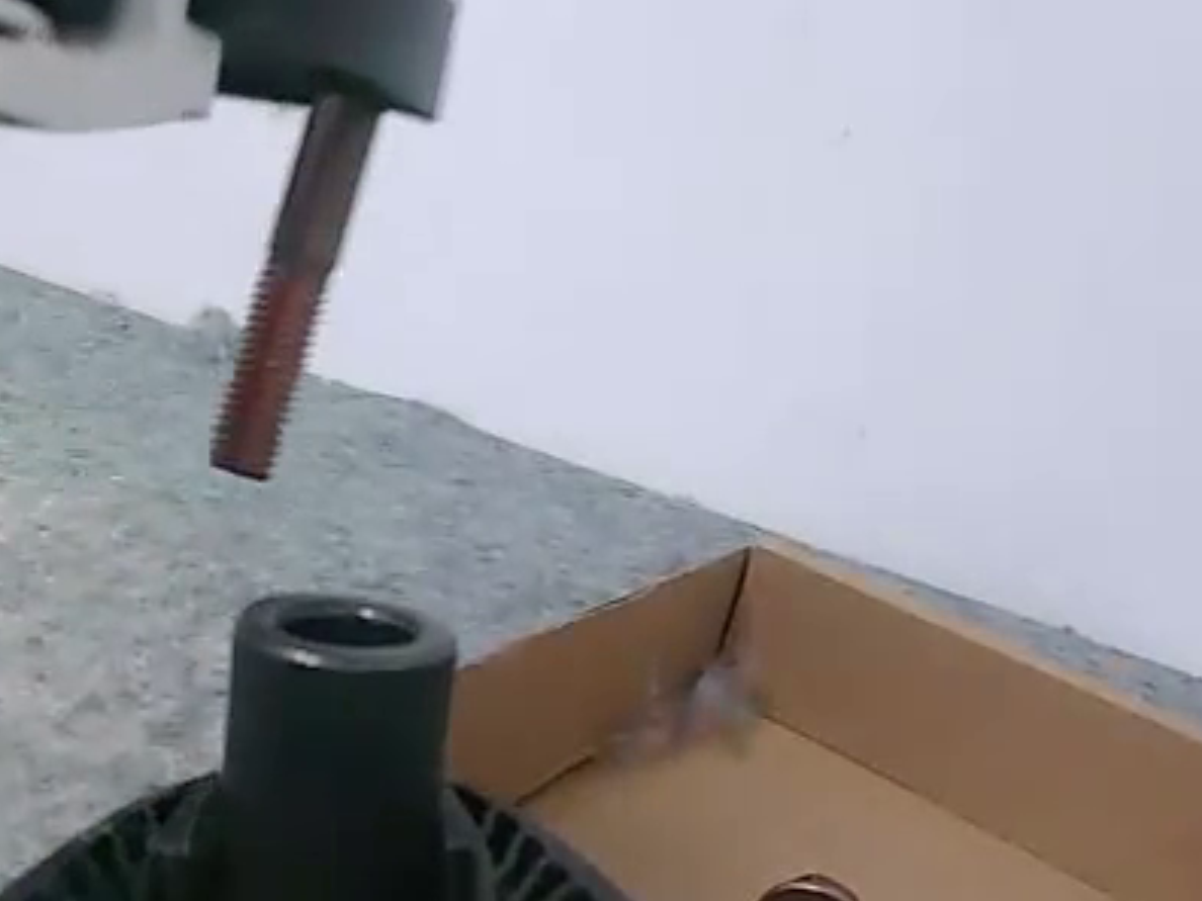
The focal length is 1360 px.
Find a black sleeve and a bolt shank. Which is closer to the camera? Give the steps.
Black sleeve: pixel (326, 814), depth ≈ 10.9 cm
Bolt shank: pixel (292, 298), depth ≈ 16.4 cm
Compare the depths: 10.9 < 16.4
Closer: black sleeve
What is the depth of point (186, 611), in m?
0.349
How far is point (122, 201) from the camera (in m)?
0.579
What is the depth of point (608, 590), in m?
0.397
